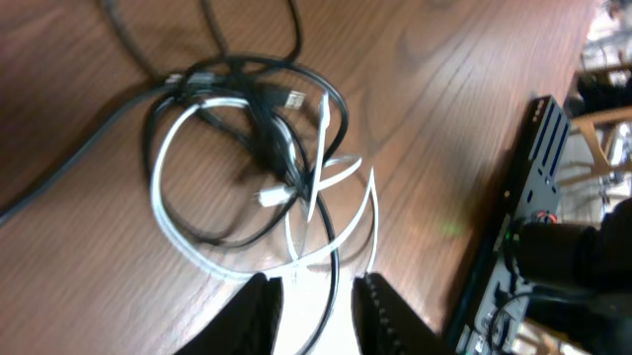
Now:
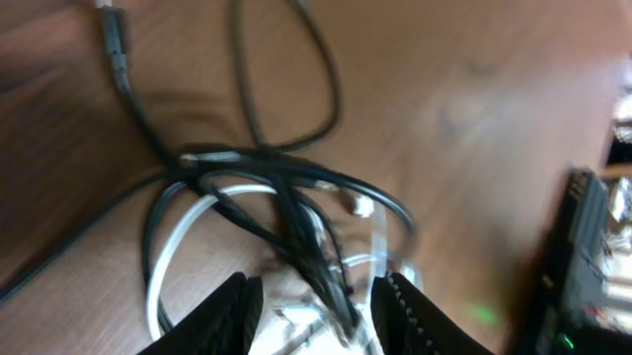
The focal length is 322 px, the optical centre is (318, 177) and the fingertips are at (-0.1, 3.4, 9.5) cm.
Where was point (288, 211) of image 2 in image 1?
[258, 117]
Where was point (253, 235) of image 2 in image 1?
[232, 142]
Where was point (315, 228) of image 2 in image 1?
[283, 134]
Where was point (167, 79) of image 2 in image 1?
[150, 15]
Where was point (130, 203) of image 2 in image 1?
[131, 115]
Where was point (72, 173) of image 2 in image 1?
[81, 91]
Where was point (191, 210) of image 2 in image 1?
[179, 118]
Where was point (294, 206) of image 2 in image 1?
[262, 112]
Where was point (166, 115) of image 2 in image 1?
[153, 46]
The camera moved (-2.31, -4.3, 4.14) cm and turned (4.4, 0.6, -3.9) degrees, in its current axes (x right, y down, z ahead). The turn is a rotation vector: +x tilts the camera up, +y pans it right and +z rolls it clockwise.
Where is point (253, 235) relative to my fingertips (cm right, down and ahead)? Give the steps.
Match in image 1: (232, 142)
Lens distortion: small
Without the rotation = (232, 142) rotated by (-4.4, -0.6, 3.9) degrees = (231, 161)
Shift in y = 161 − 235 = -74 px
Pixels from centre = 161 − 177 = -16 px
Depth = (focal length × move down − pixels from centre × move ahead) ÷ shift = (322 × (-4.3) − (-16) × 4.14) ÷ (-74) = (-1384.6 − (-66.24)) ÷ (-74) = -1318.36 ÷ (-74) = 17.8 cm
Right of the camera = (x − centre x) × depth ÷ focal length = (253 − 318) × 17.8 ÷ 322 = -3.6 cm
Down from the camera = (y − centre y) × depth ÷ focal length = (235 − 177) × 17.8 ÷ 322 = 3.2 cm
From the fingertips = (right, down, depth) − fingertips = (-3.6, 3.2, 17.8) − (-0.1, 3.4, 9.5) = (-3.5, -0.2, 8.3) cm
Between the fingers? no
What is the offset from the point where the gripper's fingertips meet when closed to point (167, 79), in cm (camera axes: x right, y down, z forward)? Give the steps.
Match in image 1: (150, 15)
Lens distortion: small
Without the rotation = (150, 15) rotated by (-4.4, -0.6, 3.9) degrees = (162, 33)
Shift in y = 33 − 79 = -46 px
Pixels from centre = 33 − 177 = -144 px
Depth = (focal length × move down − pixels from centre × move ahead) ÷ shift = (322 × (-4.3) − (-144) × 4.14) ÷ (-46) = (-1384.6 − (-596.16)) ÷ (-46) = -788.44 ÷ (-46) = 17.1 cm
Right of the camera = (x − centre x) × depth ÷ focal length = (167 − 318) × 17.1 ÷ 322 = -8.0 cm
Down from the camera = (y − centre y) × depth ÷ focal length = (79 − 177) × 17.1 ÷ 322 = -5.2 cm
From the fingertips = (right, down, depth) − fingertips = (-8.0, -5.2, 17.1) − (-0.1, 3.4, 9.5) = (-7.9, -8.6, 7.6) cm
Between the fingers? no
